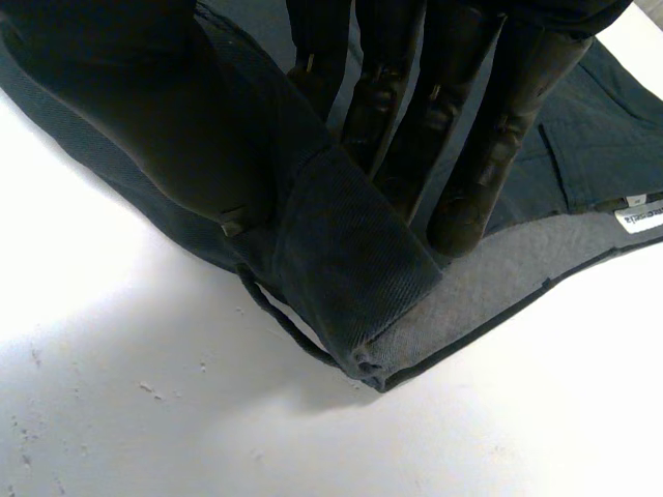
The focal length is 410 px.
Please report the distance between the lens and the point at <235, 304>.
14.5 cm
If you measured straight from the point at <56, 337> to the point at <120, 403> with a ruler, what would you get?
3.0 cm
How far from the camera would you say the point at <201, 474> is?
12.1 cm
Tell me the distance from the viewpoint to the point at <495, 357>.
17.2 cm
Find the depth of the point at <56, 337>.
12.6 cm
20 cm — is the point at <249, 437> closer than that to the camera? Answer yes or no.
yes
